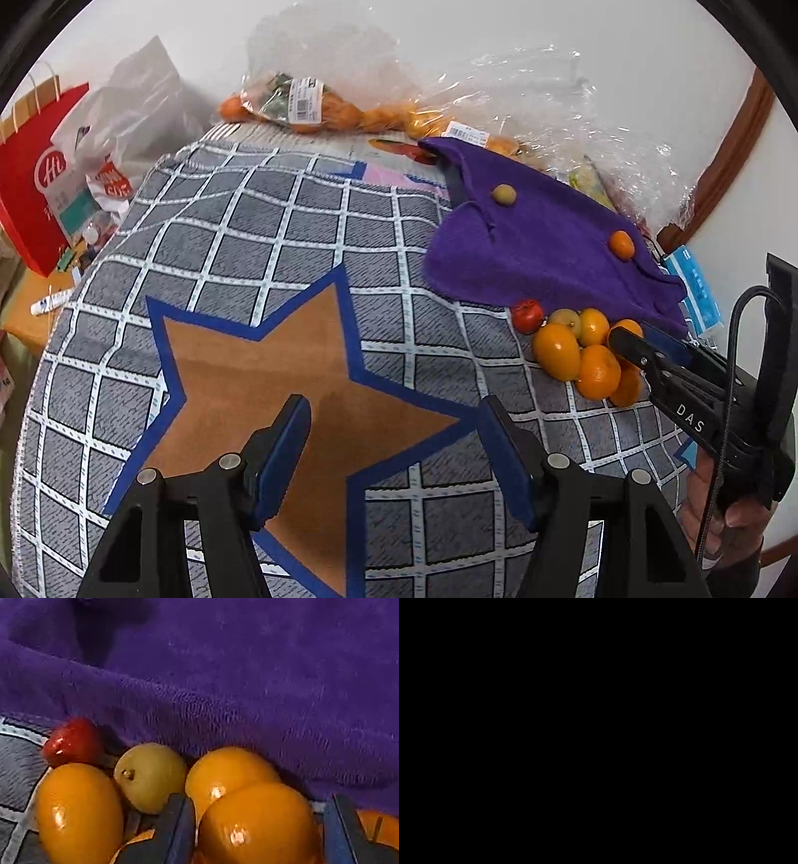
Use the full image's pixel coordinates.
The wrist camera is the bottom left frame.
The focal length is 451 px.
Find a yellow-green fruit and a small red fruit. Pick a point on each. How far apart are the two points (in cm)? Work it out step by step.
Yellow-green fruit: pixel (151, 777), depth ≈ 15.0 cm
Small red fruit: pixel (71, 742), depth ≈ 16.0 cm
Offset across the image ≈ 3.6 cm
Depth offset = 16.0 − 15.0 = 1.0 cm
Straight-line distance = √(offset across the image² + depth offset²) = √(3.6² + 1.0²) = 3.7 cm
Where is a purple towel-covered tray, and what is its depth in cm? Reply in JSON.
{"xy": [322, 672], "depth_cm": 20.7}
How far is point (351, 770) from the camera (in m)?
0.15
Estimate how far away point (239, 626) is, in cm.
22.7
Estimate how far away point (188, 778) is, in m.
0.15
